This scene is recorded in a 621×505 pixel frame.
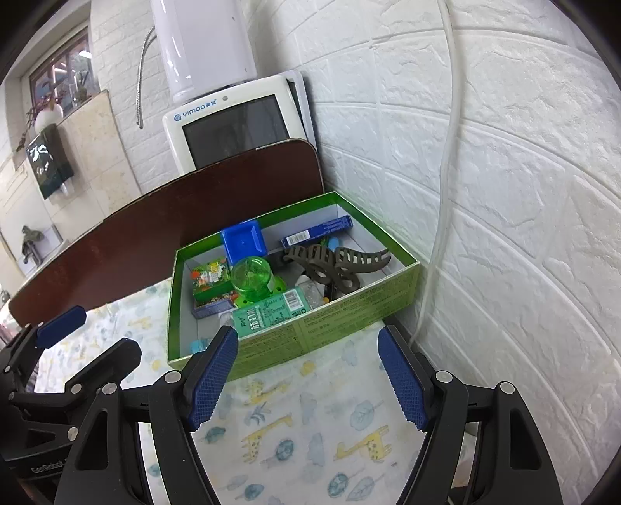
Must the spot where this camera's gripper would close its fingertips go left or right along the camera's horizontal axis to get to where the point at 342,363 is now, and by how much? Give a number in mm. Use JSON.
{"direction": "right", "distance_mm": 34}

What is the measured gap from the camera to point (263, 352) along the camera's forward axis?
0.718ft

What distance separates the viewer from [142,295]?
359 millimetres

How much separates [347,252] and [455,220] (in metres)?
0.140

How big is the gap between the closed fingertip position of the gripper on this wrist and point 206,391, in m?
0.069

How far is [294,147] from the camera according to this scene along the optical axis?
1.075 ft

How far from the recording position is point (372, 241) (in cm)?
31.8

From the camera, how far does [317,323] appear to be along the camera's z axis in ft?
0.721

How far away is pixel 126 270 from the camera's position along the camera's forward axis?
0.328 metres

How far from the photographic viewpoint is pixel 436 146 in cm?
16.4

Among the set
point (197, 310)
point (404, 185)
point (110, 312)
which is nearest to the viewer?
point (404, 185)

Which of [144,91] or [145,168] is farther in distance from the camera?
[145,168]

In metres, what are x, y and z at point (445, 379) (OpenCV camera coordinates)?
(0.049, 0.041, 0.069)

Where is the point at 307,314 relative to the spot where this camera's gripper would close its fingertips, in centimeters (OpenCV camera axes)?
(-0.2, 0.7, 7.8)

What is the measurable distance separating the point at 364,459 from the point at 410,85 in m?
0.326

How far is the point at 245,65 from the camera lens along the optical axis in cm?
29.9

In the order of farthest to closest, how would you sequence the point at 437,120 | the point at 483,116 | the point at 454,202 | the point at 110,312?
the point at 110,312
the point at 454,202
the point at 437,120
the point at 483,116

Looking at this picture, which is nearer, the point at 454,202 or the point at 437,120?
the point at 437,120

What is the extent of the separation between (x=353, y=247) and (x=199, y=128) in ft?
1.028

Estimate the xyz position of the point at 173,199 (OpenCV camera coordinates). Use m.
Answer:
(-0.199, -0.097, 0.304)

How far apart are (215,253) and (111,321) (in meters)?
0.258

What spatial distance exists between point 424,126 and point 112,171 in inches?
37.07

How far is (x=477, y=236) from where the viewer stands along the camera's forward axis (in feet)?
0.528

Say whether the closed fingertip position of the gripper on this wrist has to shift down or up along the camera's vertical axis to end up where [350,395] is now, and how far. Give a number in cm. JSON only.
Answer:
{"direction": "down", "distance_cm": 8.9}

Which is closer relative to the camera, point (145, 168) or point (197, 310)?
point (197, 310)

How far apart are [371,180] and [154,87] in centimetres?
79.7

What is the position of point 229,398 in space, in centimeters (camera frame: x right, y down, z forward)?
(-8.6, 14.4, 22.0)
